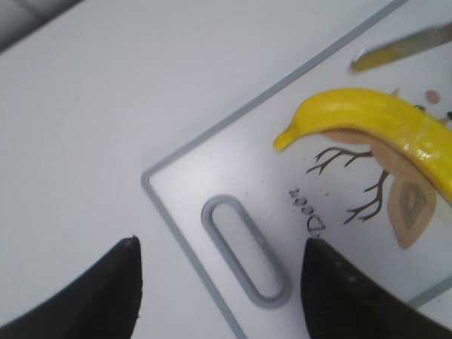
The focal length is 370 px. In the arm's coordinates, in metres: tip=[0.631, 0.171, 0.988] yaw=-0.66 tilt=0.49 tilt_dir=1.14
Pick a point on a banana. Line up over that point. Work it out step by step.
Banana: pixel (384, 116)
Spot straight below the gripper: (245, 233)
Offset right in the picture ≈ 0.110 m
Offset up in the picture ≈ 0.095 m
Picture right, in the arm's axes = (cos(yaw), sin(yaw)) = (cos(-0.66), sin(-0.66)) = (0.790, -0.613)
Picture up, in the arm's axes = (-sin(yaw), cos(yaw)) = (0.613, 0.790)
Move = offset right · picture right + offset up · picture up = 0.110 · (0.790, -0.613) + 0.095 · (0.613, 0.790) = (0.145, 0.008) m
Goal = tip + move = (0.631, 0.171) + (0.145, 0.008) = (0.776, 0.179) m
Length of the move = √(0.145² + 0.008²) = 0.145 m
Lined up to begin with (within 0.02 m)? 0.145 ≥ 0.02, so no
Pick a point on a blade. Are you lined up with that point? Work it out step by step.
Blade: pixel (431, 37)
Spot straight below the gripper: (245, 233)
Offset right in the picture ≈ 0.160 m
Offset up in the picture ≈ 0.172 m
Picture right, in the arm's axes = (cos(yaw), sin(yaw)) = (cos(-0.66), sin(-0.66)) = (0.790, -0.613)
Picture up, in the arm's axes = (-sin(yaw), cos(yaw)) = (0.613, 0.790)
Move = offset right · picture right + offset up · picture up = 0.160 · (0.790, -0.613) + 0.172 · (0.613, 0.790) = (0.232, 0.038) m
Goal = tip + move = (0.631, 0.171) + (0.232, 0.038) = (0.863, 0.209) m
Length of the move = √(0.232² + 0.038²) = 0.235 m
Lined up (within 0.02 m)? 0.235 ≥ 0.02, so no
